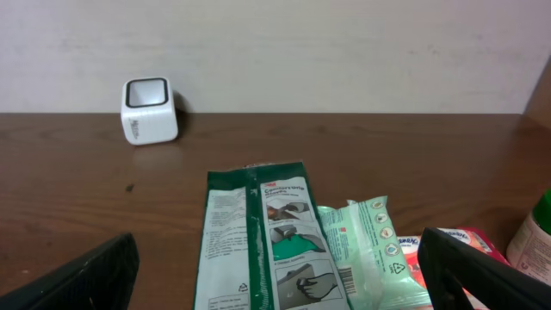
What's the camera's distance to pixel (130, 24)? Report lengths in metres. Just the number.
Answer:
0.517
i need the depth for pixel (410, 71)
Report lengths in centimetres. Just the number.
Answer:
56.4
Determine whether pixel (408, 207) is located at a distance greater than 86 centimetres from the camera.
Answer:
No.
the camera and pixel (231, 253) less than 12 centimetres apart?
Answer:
No.
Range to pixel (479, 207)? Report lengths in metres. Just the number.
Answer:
0.360
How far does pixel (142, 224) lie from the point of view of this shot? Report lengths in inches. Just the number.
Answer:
13.0
